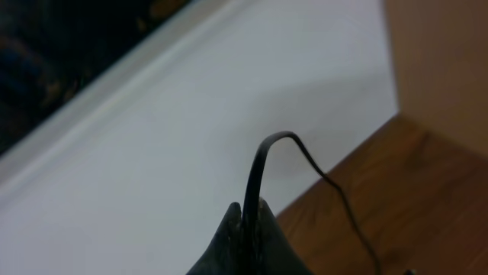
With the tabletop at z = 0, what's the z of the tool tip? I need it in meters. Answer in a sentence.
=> To bring its tips level with the tabletop, the hand must descend 0.376 m.
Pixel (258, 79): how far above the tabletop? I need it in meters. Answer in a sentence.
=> Measured up from the tabletop, pixel (258, 79) is at 0.285 m.
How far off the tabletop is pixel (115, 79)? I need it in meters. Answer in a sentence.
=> Relative to the tabletop, the height of pixel (115, 79) is 0.384 m.
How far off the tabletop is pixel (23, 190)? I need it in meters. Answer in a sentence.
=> Pixel (23, 190) is 0.361 m above the tabletop.
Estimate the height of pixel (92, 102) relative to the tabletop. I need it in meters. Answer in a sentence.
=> Measured up from the tabletop, pixel (92, 102) is at 0.379 m.
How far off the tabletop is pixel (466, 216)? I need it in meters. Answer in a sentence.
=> Relative to the tabletop, the height of pixel (466, 216) is 0.000 m.
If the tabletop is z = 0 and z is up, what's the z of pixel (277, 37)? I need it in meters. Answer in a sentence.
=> Measured up from the tabletop, pixel (277, 37) is at 0.314 m.
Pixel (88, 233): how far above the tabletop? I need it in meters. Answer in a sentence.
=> Measured up from the tabletop, pixel (88, 233) is at 0.269 m.
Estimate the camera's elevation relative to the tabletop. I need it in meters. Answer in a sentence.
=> The lens's height over the tabletop is 0.457 m.
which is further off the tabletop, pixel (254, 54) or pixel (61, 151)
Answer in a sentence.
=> Of pixel (254, 54) and pixel (61, 151), pixel (61, 151) is higher.
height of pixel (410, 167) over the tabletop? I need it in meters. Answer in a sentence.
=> Pixel (410, 167) is 0.000 m above the tabletop.
